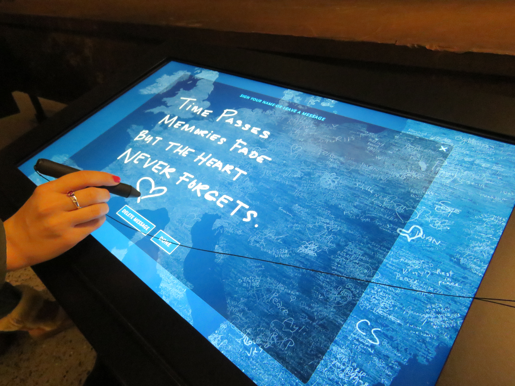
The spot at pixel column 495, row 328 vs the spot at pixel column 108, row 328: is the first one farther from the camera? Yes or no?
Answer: No.
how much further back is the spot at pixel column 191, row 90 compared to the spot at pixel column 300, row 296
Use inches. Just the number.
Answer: 10.6
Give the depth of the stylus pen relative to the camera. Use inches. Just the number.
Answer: 21.3
